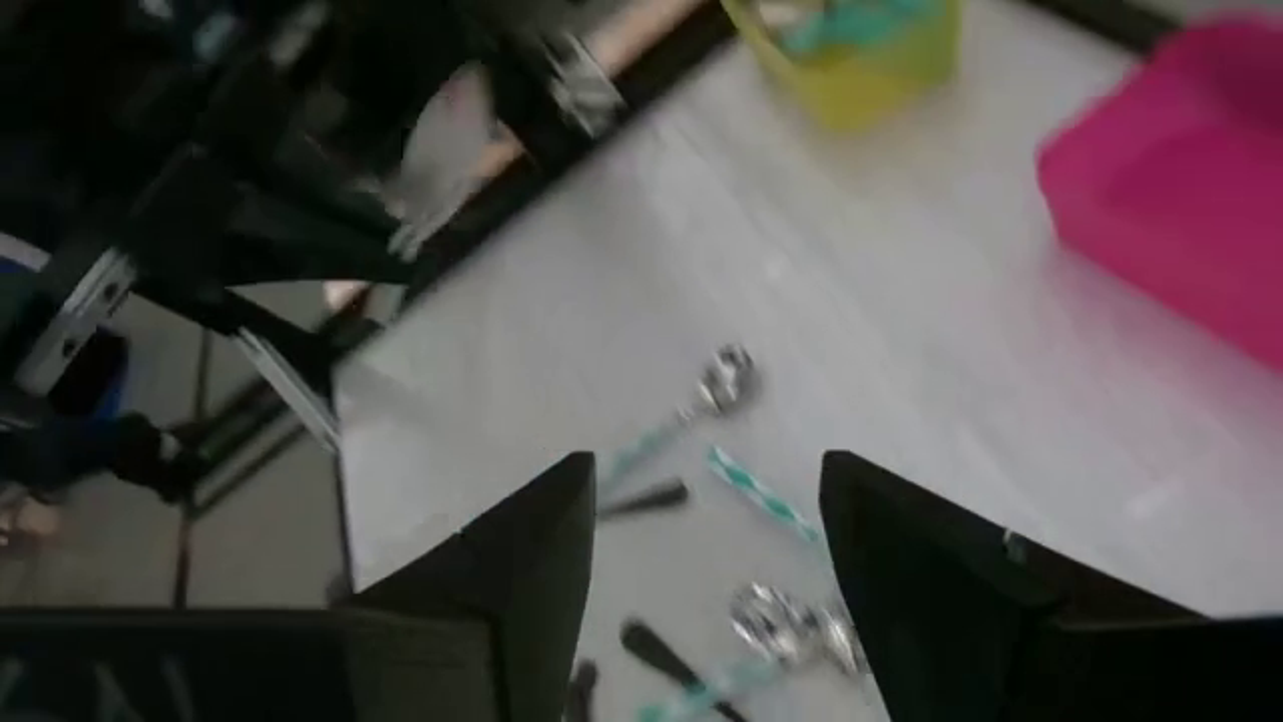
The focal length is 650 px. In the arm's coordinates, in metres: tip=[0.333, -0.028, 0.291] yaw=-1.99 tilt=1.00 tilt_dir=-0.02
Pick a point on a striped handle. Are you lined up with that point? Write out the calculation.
Striped handle: at (728, 470)
Going straight down, the gripper lands at: (961, 653)
Offset right in the picture ~ -0.116 m
Offset up in the picture ~ 0.119 m
Picture right, in the arm's axes = (cos(yaw), sin(yaw)) = (cos(-1.99), sin(-1.99)) = (-0.407, -0.913)
Picture up, in the arm's axes = (-sin(yaw), cos(yaw)) = (0.913, -0.407)
Move = offset right * picture right + offset up * picture up = -0.116 * (-0.407, -0.913) + 0.119 * (0.913, -0.407) = (0.156, 0.057) m
Target = tip + move = (0.333, -0.028) + (0.156, 0.057) = (0.489, 0.029) m
Length of the move = sqrt(0.156**2 + 0.057**2) = 0.166 m
Lined up (within 0.02 m)? 0.166 >= 0.02, so no
